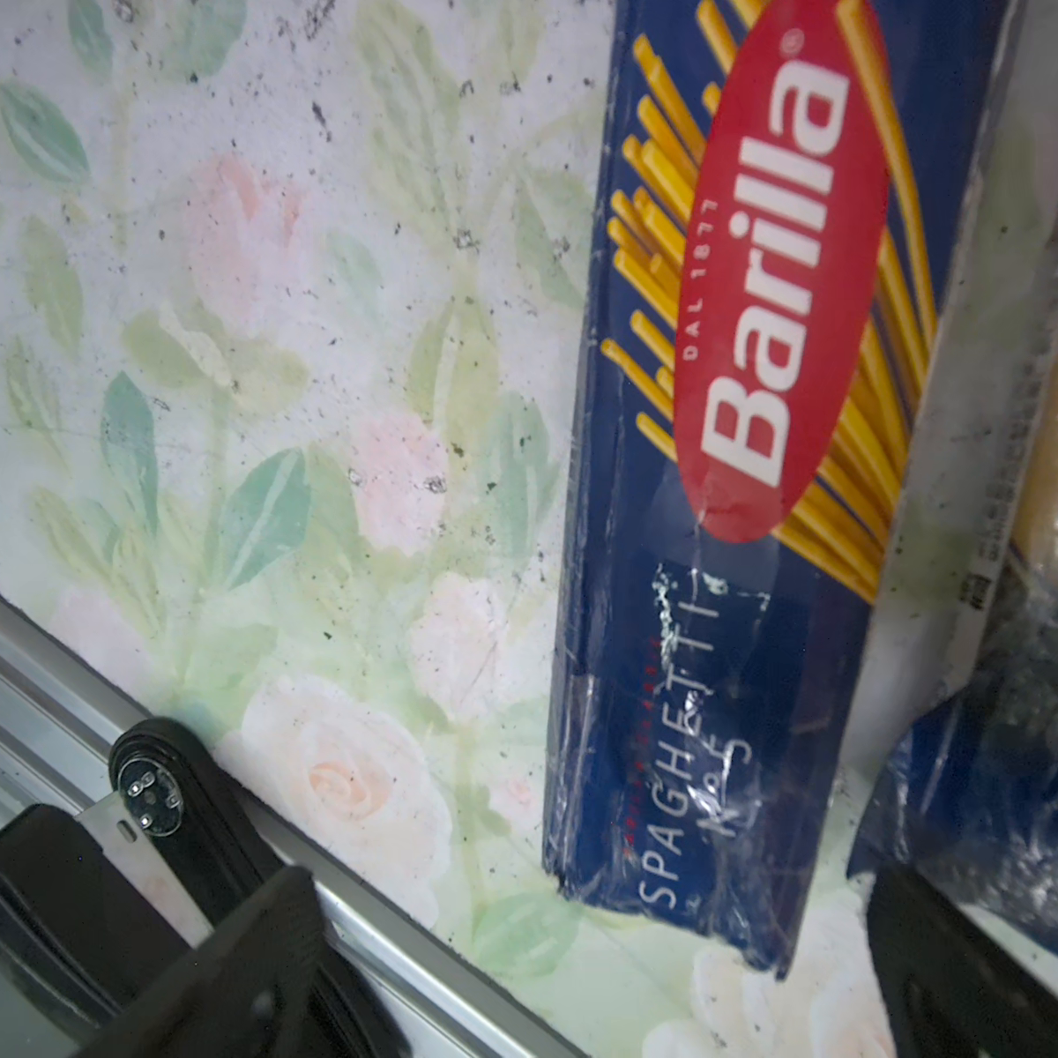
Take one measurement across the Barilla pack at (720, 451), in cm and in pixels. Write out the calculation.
Physical size ~ 6.4 cm
Opposite edges: (576, 423), (898, 487)
Apparent size = sqrt((898 - 576)**2 + (487 - 423)**2) = 328 px
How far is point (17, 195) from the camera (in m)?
0.184
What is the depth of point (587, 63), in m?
0.139
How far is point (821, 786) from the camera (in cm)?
12.2
